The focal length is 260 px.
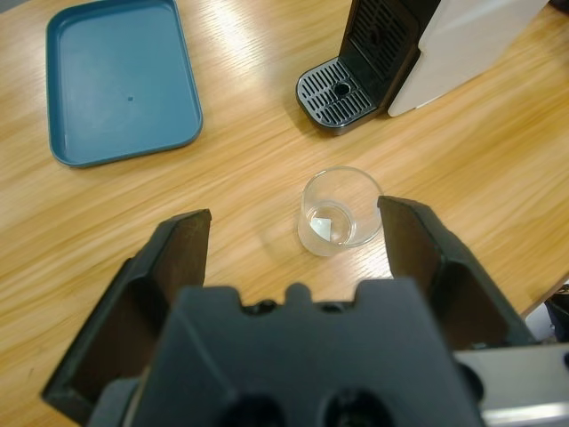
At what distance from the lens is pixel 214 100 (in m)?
0.326

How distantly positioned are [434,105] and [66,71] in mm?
470

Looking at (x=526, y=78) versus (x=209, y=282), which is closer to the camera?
(x=209, y=282)

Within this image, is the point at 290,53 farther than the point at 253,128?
Yes

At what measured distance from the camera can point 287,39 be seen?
13.90 inches

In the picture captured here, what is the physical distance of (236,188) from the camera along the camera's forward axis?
302 mm

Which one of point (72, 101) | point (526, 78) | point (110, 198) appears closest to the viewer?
point (110, 198)

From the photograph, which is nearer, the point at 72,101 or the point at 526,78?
the point at 72,101

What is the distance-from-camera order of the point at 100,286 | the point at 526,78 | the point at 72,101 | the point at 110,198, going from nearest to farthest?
1. the point at 100,286
2. the point at 110,198
3. the point at 72,101
4. the point at 526,78

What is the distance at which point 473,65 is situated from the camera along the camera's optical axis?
12.35 inches

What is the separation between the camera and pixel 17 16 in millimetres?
341

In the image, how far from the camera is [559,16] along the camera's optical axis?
40.1 centimetres

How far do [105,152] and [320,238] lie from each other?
0.264 metres

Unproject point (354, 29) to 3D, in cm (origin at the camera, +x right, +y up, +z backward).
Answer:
(6.7, 21.1, -27.6)

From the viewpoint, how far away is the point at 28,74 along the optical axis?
0.320 meters

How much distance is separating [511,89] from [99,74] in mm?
544

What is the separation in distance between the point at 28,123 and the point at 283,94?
30.7 cm

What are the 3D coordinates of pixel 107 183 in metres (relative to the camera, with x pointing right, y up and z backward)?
(-0.205, 0.052, -0.294)

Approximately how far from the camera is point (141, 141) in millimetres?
305

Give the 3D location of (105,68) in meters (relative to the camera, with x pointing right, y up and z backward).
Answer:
(-0.232, 0.202, -0.326)

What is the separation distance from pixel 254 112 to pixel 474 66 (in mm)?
273

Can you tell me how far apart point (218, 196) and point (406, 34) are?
0.775 ft

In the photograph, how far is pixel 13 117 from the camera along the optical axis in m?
0.305
